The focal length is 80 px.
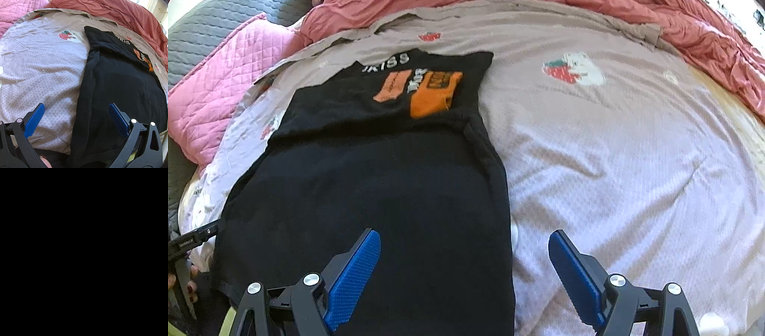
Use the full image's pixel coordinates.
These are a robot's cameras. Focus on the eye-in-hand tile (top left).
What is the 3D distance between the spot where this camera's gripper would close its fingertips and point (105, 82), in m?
0.068

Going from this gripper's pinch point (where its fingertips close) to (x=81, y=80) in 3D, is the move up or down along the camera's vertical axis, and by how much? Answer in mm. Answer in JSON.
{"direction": "up", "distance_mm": 39}

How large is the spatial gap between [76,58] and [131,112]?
0.565 ft

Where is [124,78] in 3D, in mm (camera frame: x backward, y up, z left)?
(-177, 14, -100)

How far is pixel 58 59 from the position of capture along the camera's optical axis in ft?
0.541

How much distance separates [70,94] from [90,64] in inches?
2.88

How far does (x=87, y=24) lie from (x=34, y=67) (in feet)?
1.176

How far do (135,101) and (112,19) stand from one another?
2.124 feet

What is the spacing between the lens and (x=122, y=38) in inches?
14.38

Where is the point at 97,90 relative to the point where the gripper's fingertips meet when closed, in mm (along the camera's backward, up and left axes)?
(-4, 21, -36)

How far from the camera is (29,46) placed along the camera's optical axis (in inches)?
6.64

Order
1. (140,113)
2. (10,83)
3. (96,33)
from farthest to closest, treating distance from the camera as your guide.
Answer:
(96,33) → (140,113) → (10,83)

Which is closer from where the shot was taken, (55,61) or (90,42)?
(55,61)

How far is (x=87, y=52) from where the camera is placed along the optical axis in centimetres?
21.2

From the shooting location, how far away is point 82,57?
189 millimetres

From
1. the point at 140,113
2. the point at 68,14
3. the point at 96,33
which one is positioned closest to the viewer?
the point at 140,113

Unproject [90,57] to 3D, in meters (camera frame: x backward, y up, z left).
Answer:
(-0.182, 0.063, -0.017)

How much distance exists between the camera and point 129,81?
17.8 centimetres

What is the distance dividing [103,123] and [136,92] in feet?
0.393

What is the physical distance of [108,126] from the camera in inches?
4.45

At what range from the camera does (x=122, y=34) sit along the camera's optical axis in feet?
1.270

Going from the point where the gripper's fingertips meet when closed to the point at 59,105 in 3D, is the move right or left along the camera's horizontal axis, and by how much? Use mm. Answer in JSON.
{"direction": "left", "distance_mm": 23}

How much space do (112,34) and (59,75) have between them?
34.1 cm

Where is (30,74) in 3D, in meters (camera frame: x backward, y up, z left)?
(-0.126, 0.018, 0.102)

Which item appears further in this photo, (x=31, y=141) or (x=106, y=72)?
(x=106, y=72)

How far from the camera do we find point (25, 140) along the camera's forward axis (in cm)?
3.7

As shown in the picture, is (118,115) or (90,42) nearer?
(118,115)
